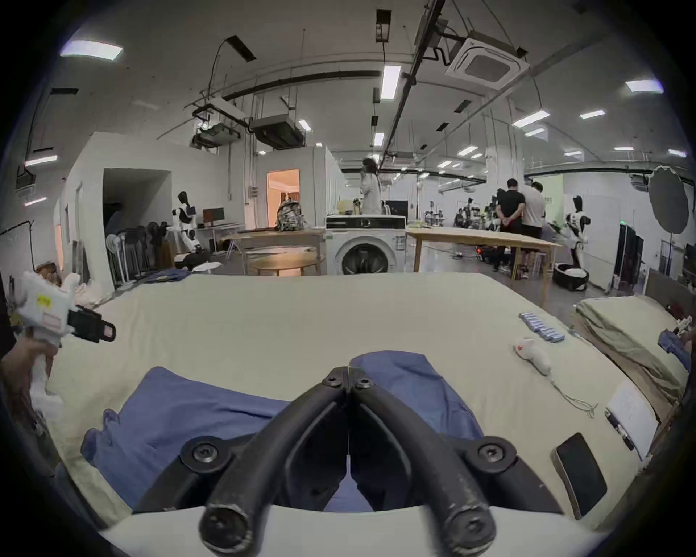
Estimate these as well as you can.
How far back from the lens is the point at (195, 250), in metres? No need to be exact. Answer: 3.2
Please give distance of the point at (289, 268) from the point at (269, 408). Use metres. No need to be exact. Answer: 1.5
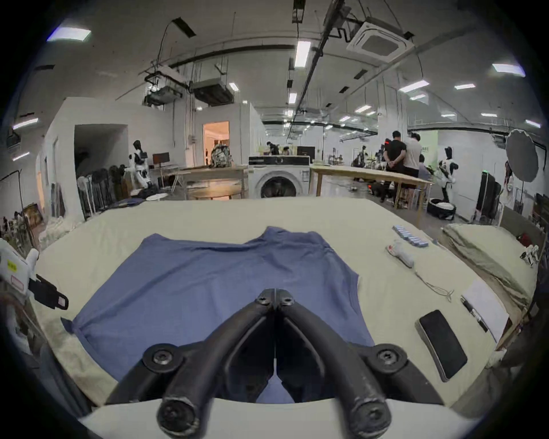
How far back from the lens is the point at (300, 268), in metres? No need to be exact. Answer: 0.4
Please give distance of the point at (198, 126) from the point at (170, 243). Use metres. No need to be exact. Answer: 7.0
